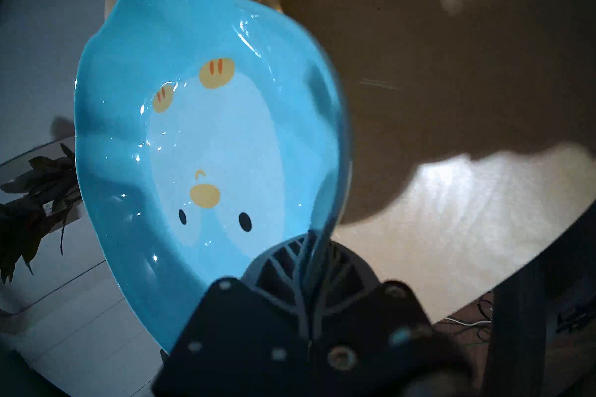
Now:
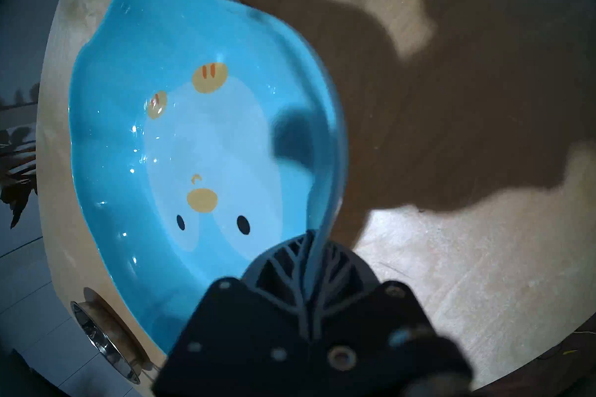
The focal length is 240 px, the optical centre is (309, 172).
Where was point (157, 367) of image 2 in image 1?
hidden
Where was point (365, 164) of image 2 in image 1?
out of view
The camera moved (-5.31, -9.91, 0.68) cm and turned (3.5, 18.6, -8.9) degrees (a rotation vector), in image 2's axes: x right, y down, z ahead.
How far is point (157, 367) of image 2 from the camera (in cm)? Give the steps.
Same point in image 1: hidden, so can't triangulate
Depth by eye ≈ 34.0 cm
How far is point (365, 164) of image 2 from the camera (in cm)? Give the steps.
Same point in image 1: out of view, so can't triangulate
Depth by eye ≈ 13.2 cm
